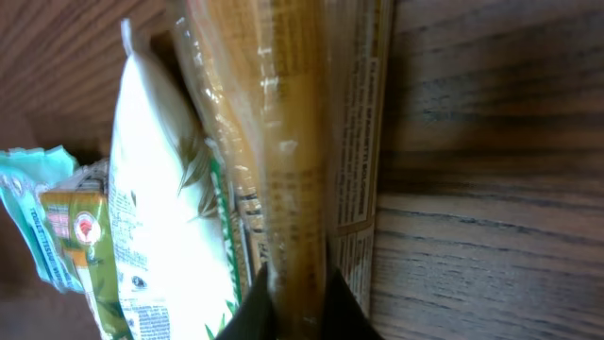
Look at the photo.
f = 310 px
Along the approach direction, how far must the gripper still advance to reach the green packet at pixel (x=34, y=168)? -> Estimated 91 mm.
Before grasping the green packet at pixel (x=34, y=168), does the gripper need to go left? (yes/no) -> yes
